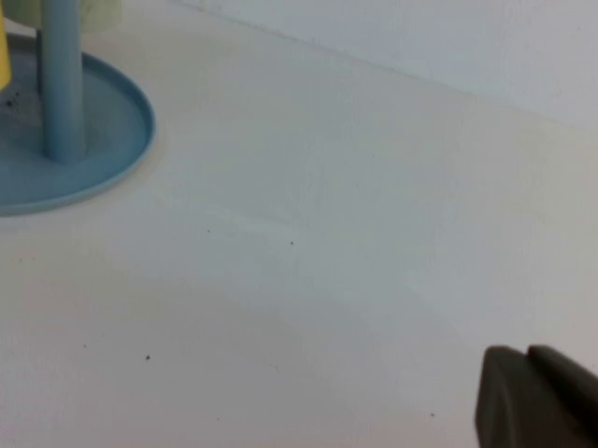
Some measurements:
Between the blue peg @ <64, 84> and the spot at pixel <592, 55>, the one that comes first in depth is the blue peg @ <64, 84>.
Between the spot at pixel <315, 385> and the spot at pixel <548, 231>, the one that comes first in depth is the spot at pixel <315, 385>.
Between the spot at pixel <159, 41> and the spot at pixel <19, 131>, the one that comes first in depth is the spot at pixel <19, 131>.
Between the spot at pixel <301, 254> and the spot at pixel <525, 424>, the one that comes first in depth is the spot at pixel <525, 424>.
